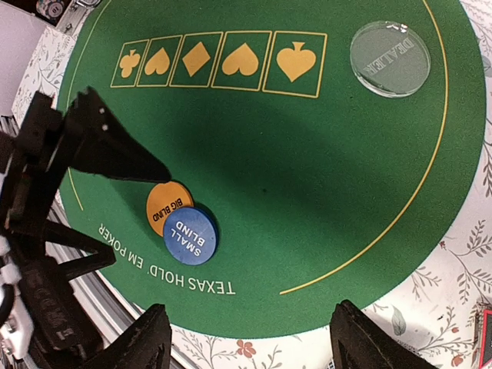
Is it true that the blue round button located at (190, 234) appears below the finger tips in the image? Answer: No.
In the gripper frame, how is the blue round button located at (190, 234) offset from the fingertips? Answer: Left: 0.046 m, down: 0.035 m, forward: 0.103 m.
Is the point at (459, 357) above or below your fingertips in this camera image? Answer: Below.
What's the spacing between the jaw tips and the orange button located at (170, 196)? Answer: 0.143 m.
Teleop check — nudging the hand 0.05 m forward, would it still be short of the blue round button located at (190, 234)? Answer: Yes.
